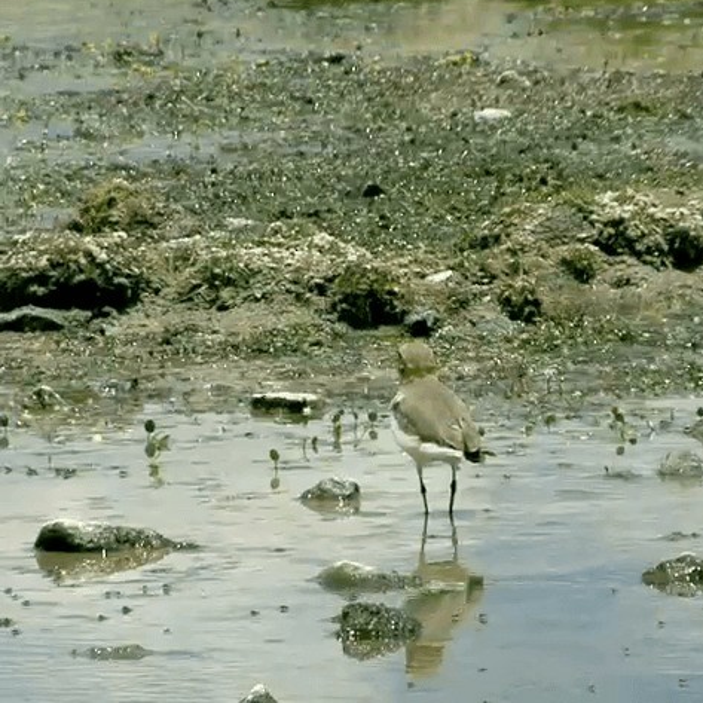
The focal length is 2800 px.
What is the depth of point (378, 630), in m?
10.484
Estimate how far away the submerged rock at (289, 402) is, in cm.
1457.0
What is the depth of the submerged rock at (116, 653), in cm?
1039.1
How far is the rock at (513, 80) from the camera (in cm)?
2407.8
